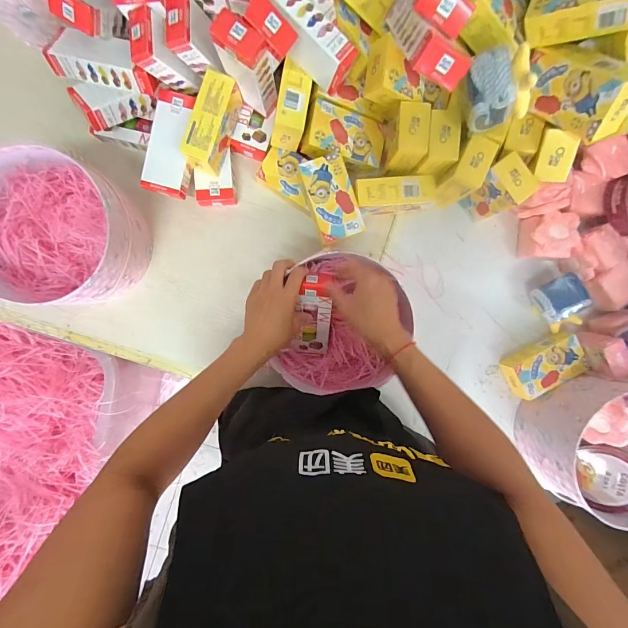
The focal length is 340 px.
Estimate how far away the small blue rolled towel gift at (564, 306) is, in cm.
61.5
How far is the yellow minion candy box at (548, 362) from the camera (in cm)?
64.8
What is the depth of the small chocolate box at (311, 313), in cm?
55.0
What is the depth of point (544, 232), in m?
0.58
